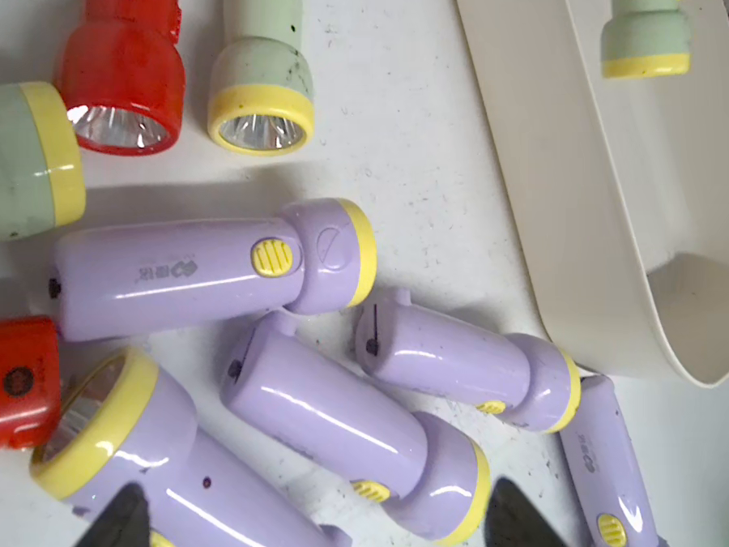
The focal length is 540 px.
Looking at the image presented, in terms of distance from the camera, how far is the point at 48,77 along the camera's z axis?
192mm

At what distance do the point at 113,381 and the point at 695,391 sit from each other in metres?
0.47

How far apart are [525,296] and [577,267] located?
0.05 meters

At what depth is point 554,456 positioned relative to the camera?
36.2cm

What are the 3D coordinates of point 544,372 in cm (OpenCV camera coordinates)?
(8.8, 4.4, 29.4)

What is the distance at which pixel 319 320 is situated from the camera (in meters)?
0.26

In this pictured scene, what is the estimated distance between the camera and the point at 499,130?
13.28 inches

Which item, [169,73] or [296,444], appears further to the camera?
[296,444]

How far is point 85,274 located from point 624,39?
29.5 cm

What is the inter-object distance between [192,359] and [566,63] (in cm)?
23.4

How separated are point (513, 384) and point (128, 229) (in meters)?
0.20

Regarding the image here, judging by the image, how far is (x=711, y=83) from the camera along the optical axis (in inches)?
17.87

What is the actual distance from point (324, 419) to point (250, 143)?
0.12 m

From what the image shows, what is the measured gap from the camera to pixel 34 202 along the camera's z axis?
0.507ft

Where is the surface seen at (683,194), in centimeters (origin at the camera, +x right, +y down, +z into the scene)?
(27.1, -6.8, 49.4)

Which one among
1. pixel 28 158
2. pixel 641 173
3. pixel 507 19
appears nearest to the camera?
pixel 28 158

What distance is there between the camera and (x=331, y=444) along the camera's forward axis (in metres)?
0.22

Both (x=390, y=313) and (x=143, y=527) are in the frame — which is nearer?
(x=143, y=527)

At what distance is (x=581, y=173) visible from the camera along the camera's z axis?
0.30 meters

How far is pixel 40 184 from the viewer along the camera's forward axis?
0.15 m

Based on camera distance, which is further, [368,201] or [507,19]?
[507,19]

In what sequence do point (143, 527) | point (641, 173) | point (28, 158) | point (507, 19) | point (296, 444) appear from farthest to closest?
point (641, 173) → point (507, 19) → point (296, 444) → point (28, 158) → point (143, 527)

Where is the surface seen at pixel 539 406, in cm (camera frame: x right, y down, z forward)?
(8.5, 5.9, 29.4)
